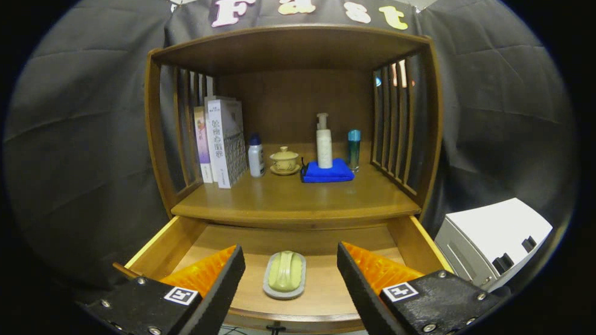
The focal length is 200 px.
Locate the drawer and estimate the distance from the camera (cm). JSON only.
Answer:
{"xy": [317, 295], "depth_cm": 26.9}

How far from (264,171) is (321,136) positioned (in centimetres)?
20.3

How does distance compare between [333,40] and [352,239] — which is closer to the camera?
[333,40]

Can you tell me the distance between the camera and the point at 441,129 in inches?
11.08

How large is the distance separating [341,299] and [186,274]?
0.922 feet

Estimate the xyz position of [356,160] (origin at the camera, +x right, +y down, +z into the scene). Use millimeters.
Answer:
(174, -24, 571)

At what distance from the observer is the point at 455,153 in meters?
0.87

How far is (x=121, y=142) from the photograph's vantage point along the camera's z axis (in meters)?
0.62

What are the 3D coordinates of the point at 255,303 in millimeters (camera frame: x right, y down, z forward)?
(-67, 267, 254)

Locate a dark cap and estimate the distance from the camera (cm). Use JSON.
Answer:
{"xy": [255, 140], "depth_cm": 51.9}

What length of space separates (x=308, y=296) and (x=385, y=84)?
1.991 ft

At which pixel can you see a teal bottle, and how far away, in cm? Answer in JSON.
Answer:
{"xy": [355, 148], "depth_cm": 55.5}

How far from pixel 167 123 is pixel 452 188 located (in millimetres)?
1631

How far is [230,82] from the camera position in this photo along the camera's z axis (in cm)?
58.3

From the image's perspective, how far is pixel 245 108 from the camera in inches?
24.14

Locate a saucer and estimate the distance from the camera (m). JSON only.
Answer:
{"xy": [285, 173], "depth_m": 0.554}

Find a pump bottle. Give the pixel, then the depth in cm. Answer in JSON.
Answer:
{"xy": [323, 143], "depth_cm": 56.3}

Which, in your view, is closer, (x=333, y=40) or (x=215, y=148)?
(x=333, y=40)

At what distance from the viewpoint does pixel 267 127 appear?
24.94 inches

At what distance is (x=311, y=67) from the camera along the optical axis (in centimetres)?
53.5

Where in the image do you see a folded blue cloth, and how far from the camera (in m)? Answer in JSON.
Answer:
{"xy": [326, 172], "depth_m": 0.522}

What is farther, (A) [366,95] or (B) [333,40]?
(A) [366,95]

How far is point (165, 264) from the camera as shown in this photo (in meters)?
0.28
